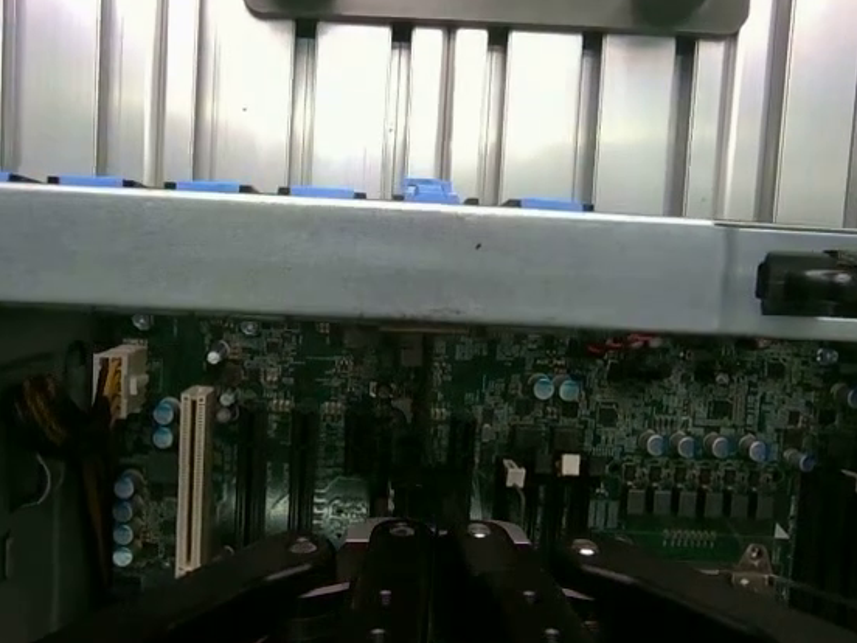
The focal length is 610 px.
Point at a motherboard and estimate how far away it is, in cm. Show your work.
Pixel: (668, 444)
Edge pixels: (120, 454), (836, 454)
Size in pixels = 836 - 120 = 716 px
Actual size ≈ 28.7 cm
Distance = focal length * actual size / size in pixels = 610 * 28.7 / 716 = 24.5 cm
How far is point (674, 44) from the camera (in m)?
0.256
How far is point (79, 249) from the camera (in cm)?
8.6
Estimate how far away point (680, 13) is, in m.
0.251
